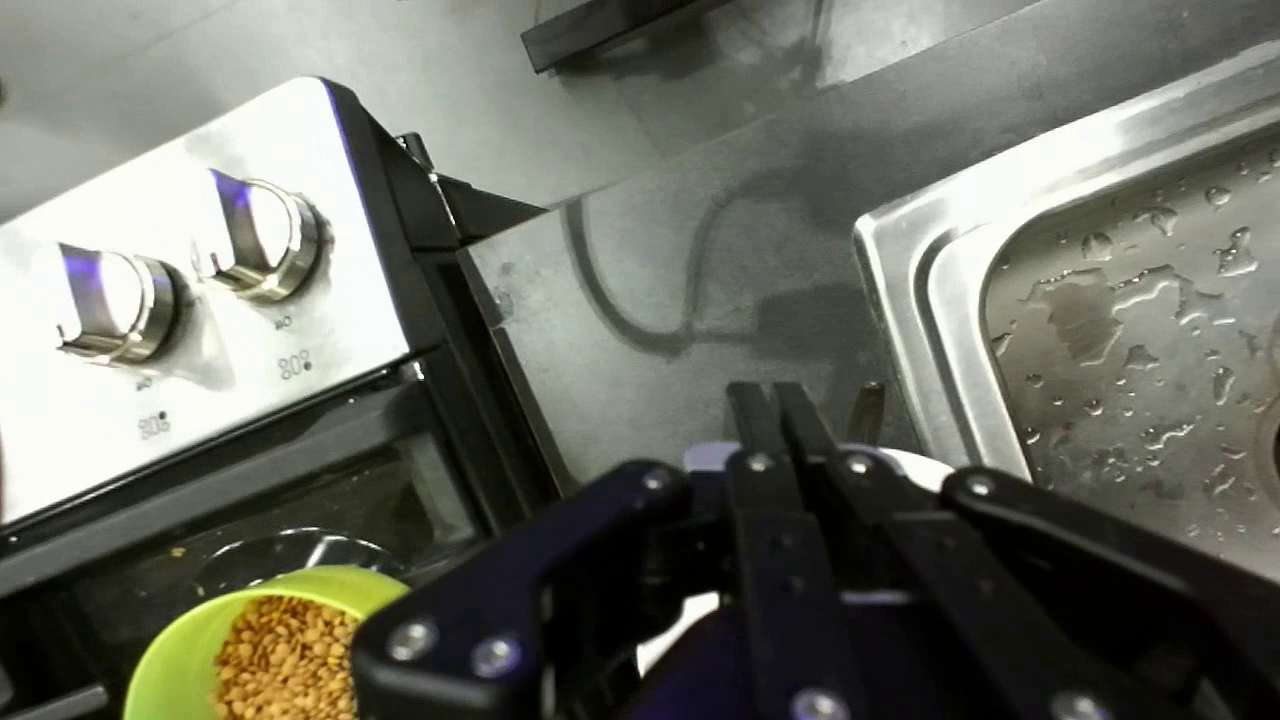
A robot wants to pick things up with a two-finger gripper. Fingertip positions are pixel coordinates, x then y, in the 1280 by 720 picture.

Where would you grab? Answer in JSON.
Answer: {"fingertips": [[196, 297], [350, 182]]}

